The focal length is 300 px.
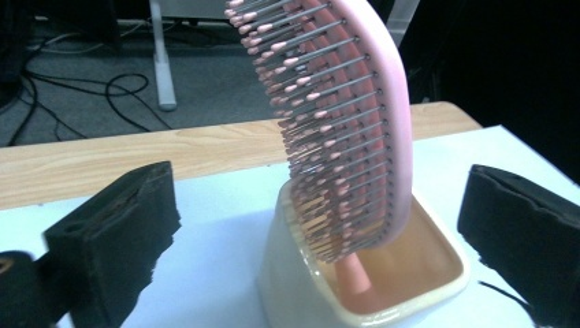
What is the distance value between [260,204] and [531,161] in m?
0.40

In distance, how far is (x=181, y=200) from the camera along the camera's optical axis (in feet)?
0.88

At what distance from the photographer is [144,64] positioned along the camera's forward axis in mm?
1486

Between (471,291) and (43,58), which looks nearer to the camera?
(471,291)

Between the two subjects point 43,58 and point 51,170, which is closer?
point 51,170

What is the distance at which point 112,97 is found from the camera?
1.28m

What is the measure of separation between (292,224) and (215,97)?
1370 millimetres

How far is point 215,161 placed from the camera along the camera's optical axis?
332 mm

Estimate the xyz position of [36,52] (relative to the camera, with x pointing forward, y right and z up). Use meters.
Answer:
(1.395, -1.201, 0.530)

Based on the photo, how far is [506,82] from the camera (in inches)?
37.13

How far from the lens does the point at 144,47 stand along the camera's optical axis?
1.59 metres

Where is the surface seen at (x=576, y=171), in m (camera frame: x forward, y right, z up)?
(0.800, 0.776, -0.019)

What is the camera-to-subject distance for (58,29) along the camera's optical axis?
1.55 meters

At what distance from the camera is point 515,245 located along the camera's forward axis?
0.07 m

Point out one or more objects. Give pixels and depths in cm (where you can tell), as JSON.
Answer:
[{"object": "cup", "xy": [301, 287], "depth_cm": 13.6}, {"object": "hairbrush", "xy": [349, 123]}]

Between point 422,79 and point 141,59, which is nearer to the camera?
point 422,79

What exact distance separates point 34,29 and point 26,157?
174.6 centimetres

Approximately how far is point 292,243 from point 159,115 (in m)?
1.28
